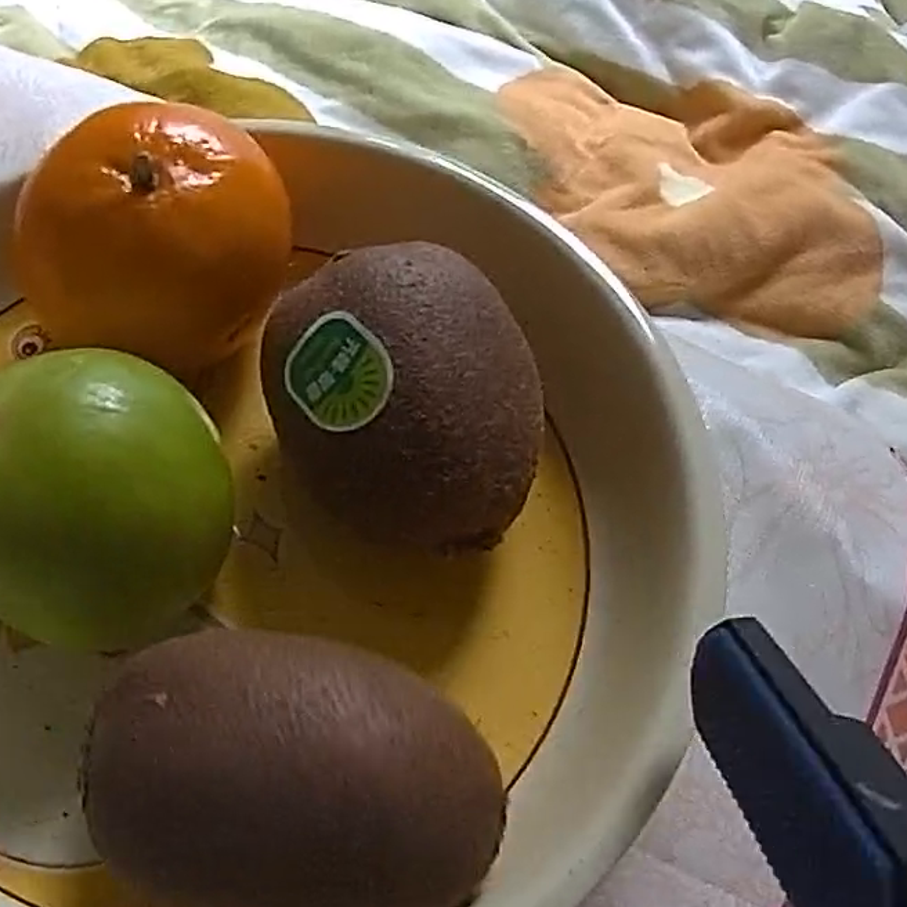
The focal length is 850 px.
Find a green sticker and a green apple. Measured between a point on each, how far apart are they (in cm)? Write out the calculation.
Green sticker: pixel (342, 368), depth ≈ 14.5 cm
Green apple: pixel (89, 499), depth ≈ 12.7 cm
Offset in the image plane ≈ 4.4 cm
Depth offset = 14.5 - 12.7 = 1.8 cm
Straight-line distance = sqrt(offset in the image plane^2 + depth offset^2) = sqrt(4.4^2 + 1.8^2) = 4.8 cm
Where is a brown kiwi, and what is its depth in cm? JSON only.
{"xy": [418, 430], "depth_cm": 14.1}
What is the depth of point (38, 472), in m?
0.127
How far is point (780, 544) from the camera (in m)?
0.167
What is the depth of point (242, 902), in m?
0.105
